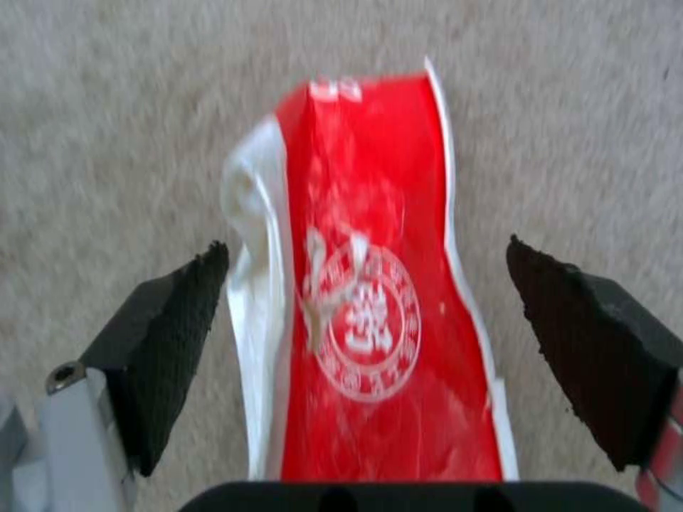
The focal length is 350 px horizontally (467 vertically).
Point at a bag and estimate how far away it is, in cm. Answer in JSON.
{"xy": [371, 382], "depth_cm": 11.0}
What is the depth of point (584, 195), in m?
0.154
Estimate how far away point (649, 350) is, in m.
0.072
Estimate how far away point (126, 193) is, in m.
0.161
